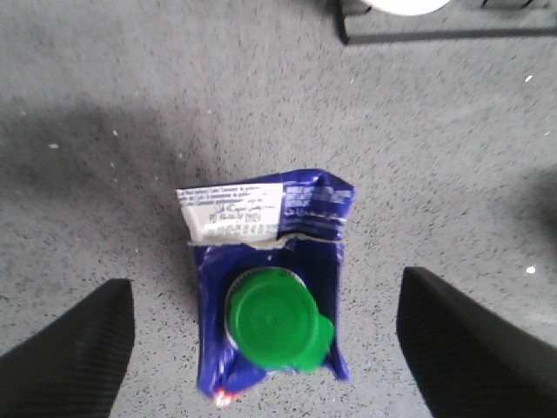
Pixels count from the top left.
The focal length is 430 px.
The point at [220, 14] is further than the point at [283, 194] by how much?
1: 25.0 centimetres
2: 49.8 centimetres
1: 25.0 centimetres
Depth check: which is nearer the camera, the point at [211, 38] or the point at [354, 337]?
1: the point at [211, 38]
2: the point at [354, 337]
2: the point at [354, 337]
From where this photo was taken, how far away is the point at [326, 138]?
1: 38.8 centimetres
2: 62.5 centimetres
1: 38.8 centimetres
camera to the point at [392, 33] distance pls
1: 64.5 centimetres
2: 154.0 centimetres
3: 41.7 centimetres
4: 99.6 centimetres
3: 41.7 centimetres
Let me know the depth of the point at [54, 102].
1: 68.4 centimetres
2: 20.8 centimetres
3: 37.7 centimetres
3: 37.7 centimetres
